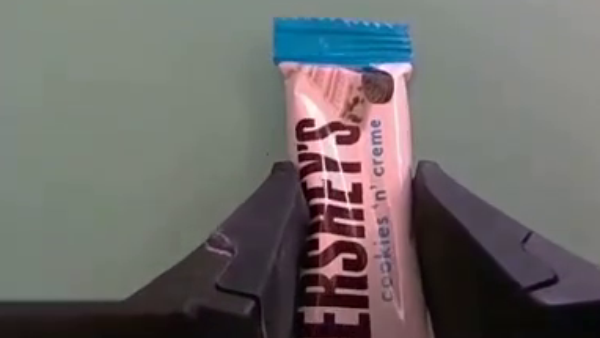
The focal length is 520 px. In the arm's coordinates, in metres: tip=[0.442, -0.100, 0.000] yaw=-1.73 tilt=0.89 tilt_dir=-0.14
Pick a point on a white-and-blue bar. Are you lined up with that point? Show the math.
White-and-blue bar: at (351, 206)
Spot straight below the gripper: (367, 198)
Error right in the picture ≈ -0.003 m
Error up in the picture ≈ -0.006 m
Picture right, in the arm's axes = (cos(yaw), sin(yaw)) = (cos(-1.73), sin(-1.73)) = (-0.159, -0.987)
Picture up, in the arm's axes = (-sin(yaw), cos(yaw)) = (0.987, -0.159)
Move = error right · picture right + error up · picture up = -0.003 · (-0.159, -0.987) + (-0.006) · (0.987, -0.159) = (-0.005, 0.004) m
Target = tip + move = (0.442, -0.100) + (-0.005, 0.004) = (0.437, -0.096) m
Length of the move = √((-0.005)² + 0.004²) = 0.006 m
Lined up (within 0.02 m)? 0.006 < 0.02, so yes
